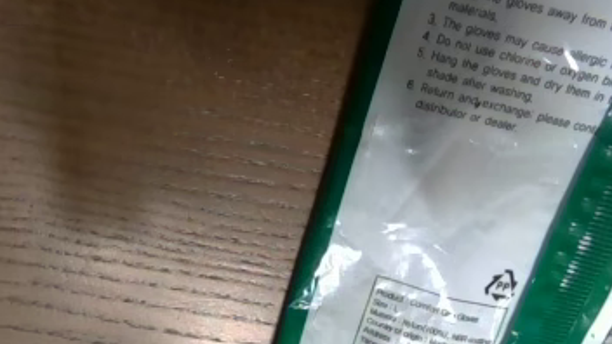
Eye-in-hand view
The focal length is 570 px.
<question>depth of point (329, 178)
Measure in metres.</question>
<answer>0.137</answer>
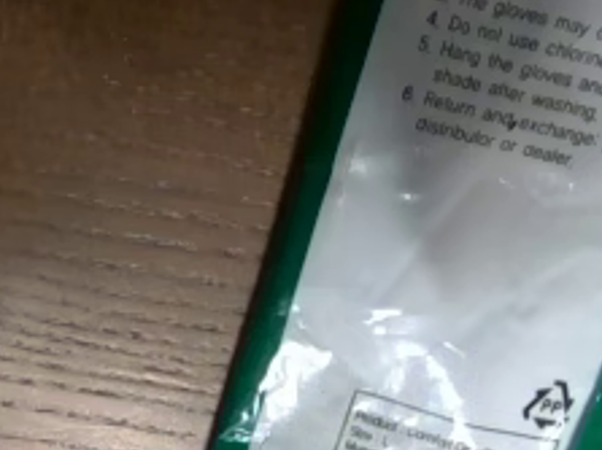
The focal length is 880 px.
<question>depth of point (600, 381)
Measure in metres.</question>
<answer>0.142</answer>
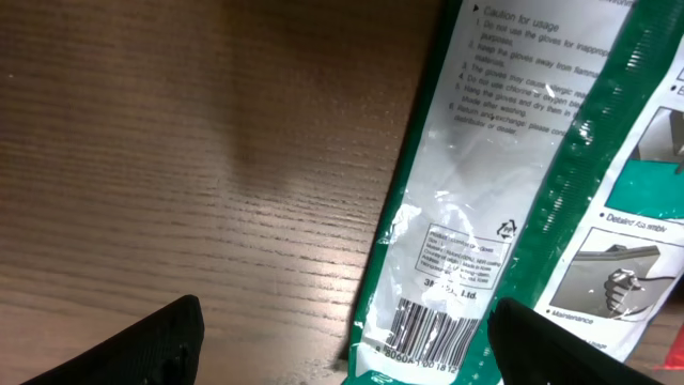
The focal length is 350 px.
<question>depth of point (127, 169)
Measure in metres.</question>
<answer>0.136</answer>
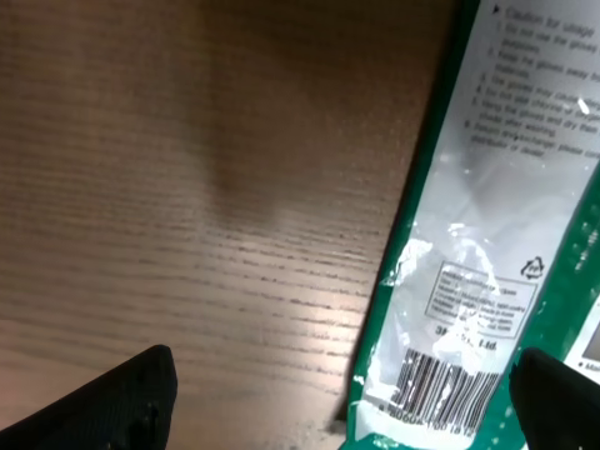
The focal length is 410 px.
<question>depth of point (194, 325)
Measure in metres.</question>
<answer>0.158</answer>
